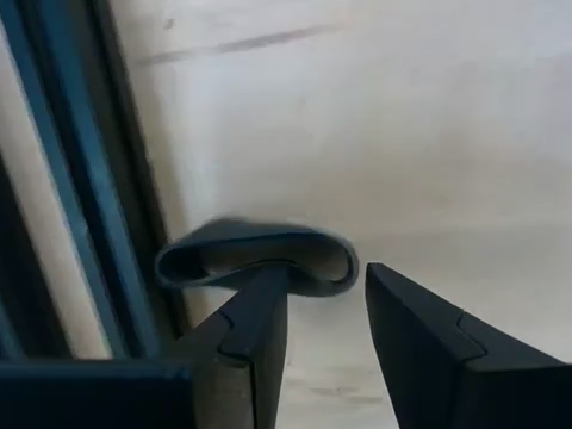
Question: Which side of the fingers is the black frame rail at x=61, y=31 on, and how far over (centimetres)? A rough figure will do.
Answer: left by 7

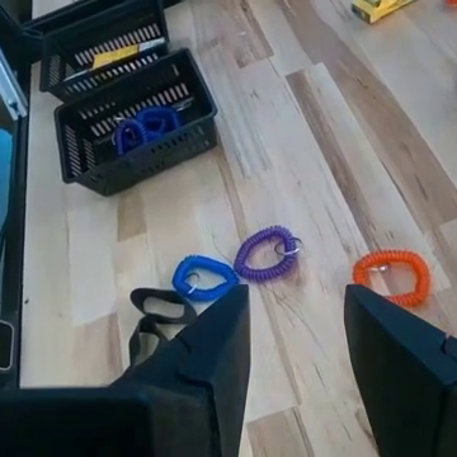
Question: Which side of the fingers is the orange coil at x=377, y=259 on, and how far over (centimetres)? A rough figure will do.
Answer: right by 8

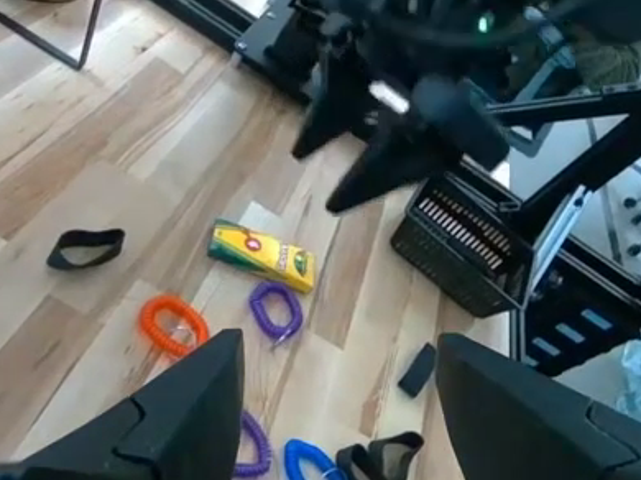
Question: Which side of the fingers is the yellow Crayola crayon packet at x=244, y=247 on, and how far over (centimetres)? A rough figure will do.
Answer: left by 5

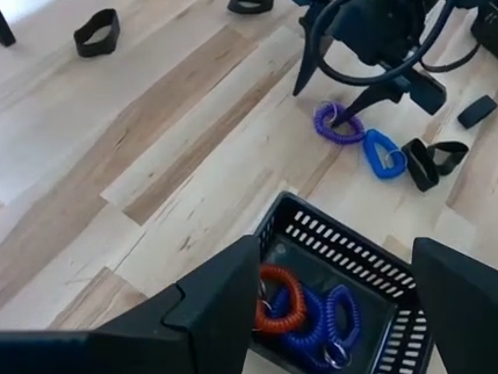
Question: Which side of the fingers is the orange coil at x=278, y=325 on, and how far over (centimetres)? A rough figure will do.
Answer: left by 3

